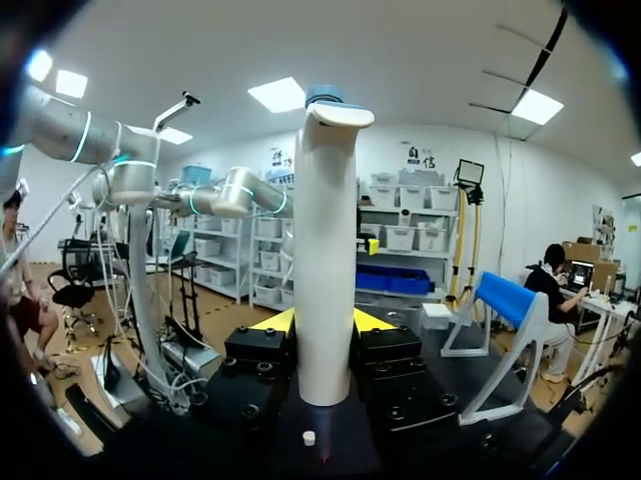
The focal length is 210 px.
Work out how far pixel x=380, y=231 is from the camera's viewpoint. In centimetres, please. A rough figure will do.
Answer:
Looks like 212 centimetres.
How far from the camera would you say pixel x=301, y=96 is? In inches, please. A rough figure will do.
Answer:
Estimated at 81 inches.
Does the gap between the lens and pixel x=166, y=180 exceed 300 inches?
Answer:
No
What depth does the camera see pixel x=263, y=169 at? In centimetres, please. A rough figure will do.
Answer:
I'd estimate 317 centimetres.
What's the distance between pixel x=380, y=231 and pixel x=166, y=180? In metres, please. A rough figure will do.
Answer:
It's about 5.41 metres.
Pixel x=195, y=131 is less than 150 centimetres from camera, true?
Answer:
No
